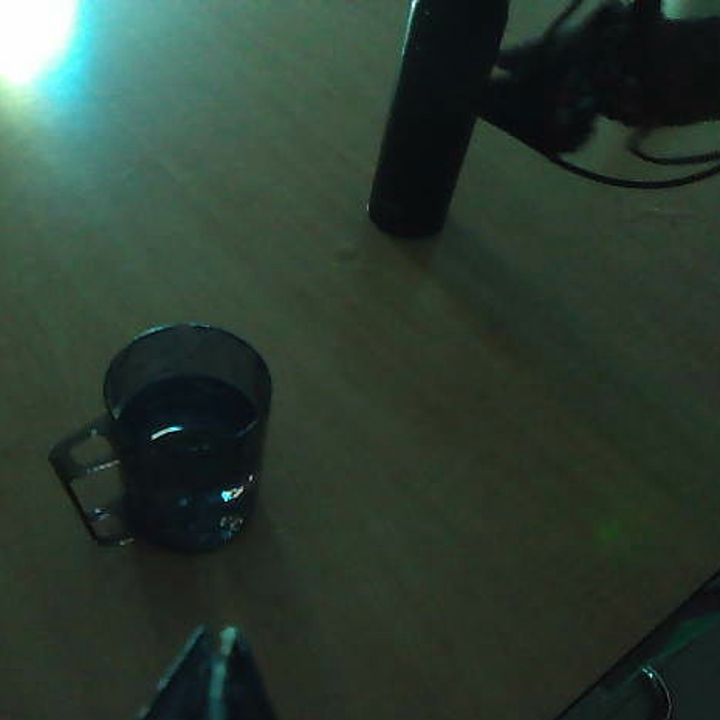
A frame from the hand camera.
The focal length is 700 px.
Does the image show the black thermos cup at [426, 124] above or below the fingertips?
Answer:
Above
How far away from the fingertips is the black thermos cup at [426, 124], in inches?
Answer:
Around 15.4 inches
